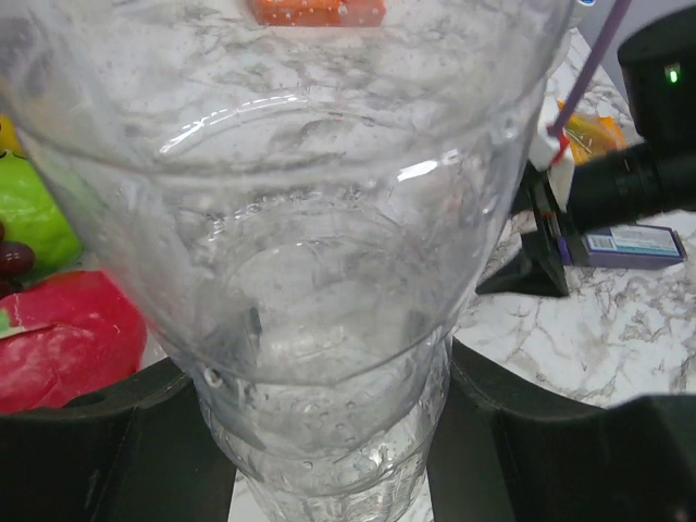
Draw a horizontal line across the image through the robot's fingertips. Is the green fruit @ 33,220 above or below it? Above.
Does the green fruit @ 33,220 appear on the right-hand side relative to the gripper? No.
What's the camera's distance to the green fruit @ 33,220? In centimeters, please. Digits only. 25.6
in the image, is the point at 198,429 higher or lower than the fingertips Lower.
